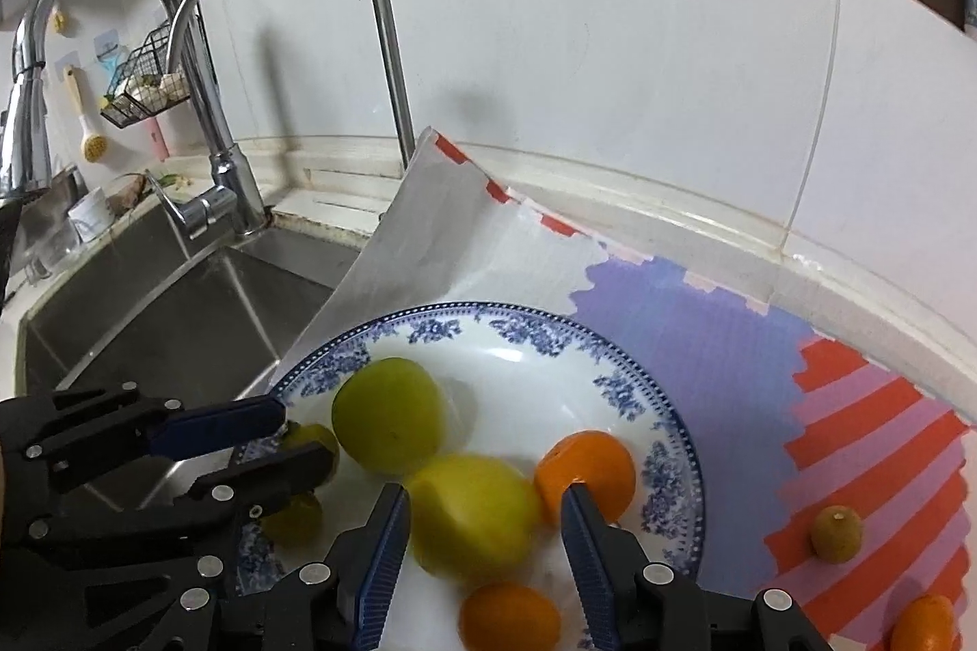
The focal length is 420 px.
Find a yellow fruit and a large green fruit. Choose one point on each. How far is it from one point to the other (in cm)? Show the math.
Yellow fruit: at (474, 519), depth: about 13.0 cm
Large green fruit: at (387, 413), depth: about 16.0 cm
Offset in the image plane: about 4.7 cm
Depth offset = 16.0 - 13.0 = 3.0 cm
Distance = sqrt(offset in the image plane^2 + depth offset^2) = sqrt(4.7^2 + 3.0^2) = 5.6 cm
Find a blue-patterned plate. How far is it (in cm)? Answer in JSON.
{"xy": [671, 457], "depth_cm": 17.3}
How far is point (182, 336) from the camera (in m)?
0.307
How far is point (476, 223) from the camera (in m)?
0.273
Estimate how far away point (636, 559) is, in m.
0.082
